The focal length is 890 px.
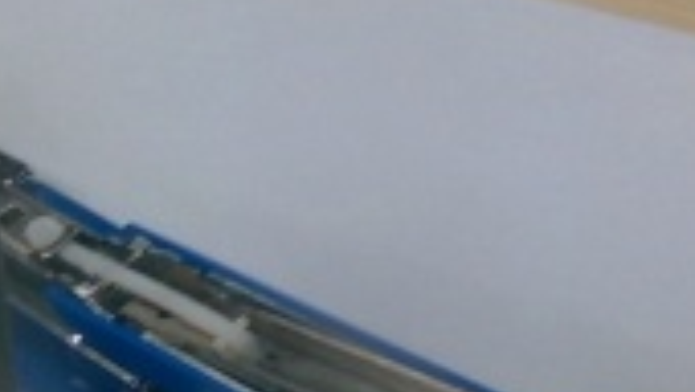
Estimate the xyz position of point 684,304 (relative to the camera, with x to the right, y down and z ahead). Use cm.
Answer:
(7.7, 2.5, 20.7)

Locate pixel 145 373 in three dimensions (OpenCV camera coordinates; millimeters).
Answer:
(-39, 34, 167)

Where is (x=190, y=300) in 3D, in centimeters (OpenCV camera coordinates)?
(-3.0, 2.0, 16.8)

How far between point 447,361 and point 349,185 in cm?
6.6

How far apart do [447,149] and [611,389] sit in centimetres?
9.1

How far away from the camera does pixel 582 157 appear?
0.25m

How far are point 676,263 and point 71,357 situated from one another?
0.14 metres

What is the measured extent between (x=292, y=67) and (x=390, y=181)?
6.9 centimetres

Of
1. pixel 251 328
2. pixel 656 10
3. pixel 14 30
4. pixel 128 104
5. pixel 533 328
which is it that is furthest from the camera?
pixel 656 10

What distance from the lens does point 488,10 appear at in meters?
0.32

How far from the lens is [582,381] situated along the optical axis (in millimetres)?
191

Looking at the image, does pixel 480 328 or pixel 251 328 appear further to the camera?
pixel 480 328

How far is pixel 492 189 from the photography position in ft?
0.79

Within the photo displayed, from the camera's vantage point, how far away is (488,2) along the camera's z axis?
12.76 inches

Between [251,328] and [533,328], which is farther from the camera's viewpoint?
[533,328]

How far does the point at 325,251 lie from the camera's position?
0.737ft

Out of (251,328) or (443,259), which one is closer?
(251,328)

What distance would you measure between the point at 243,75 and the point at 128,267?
5.06 inches

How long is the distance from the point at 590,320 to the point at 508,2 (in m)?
0.15

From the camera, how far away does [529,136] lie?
0.853 ft

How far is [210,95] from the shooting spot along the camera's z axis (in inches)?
11.13

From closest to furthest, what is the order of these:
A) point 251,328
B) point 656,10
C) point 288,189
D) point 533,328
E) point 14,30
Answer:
point 251,328
point 533,328
point 288,189
point 14,30
point 656,10

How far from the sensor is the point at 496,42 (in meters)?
0.30
